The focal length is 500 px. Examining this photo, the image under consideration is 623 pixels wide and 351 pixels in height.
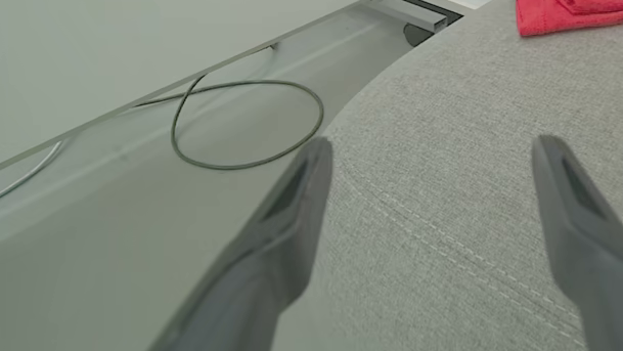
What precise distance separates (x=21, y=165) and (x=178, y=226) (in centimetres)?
29.4

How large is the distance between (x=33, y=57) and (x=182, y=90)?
26.0 centimetres

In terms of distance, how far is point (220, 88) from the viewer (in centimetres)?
97.7

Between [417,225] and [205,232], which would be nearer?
[417,225]

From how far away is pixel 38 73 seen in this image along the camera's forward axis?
2.420 feet

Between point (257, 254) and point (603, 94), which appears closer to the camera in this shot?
point (257, 254)

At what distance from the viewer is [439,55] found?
1.116 feet

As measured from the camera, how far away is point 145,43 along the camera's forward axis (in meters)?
0.801

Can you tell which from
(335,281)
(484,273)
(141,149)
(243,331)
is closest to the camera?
(243,331)

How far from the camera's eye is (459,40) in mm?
347

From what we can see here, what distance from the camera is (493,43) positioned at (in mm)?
330

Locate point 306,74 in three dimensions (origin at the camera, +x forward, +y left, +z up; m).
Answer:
(1.007, 0.009, 0.201)

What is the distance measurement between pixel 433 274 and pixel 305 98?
0.722 meters

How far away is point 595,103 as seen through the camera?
0.256m

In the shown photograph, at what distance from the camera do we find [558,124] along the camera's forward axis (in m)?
0.255

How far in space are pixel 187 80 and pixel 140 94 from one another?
74 millimetres

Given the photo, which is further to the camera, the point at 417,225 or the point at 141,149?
the point at 141,149

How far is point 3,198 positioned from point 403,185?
0.764 metres

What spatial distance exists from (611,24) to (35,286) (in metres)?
0.714

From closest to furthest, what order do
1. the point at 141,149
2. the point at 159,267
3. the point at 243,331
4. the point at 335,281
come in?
the point at 243,331
the point at 335,281
the point at 159,267
the point at 141,149

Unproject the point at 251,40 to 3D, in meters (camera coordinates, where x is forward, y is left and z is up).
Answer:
(0.900, 0.103, 0.236)

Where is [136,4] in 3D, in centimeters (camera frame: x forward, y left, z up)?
(76.3, 24.5, 24.5)

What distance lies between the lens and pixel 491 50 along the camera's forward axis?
323 millimetres
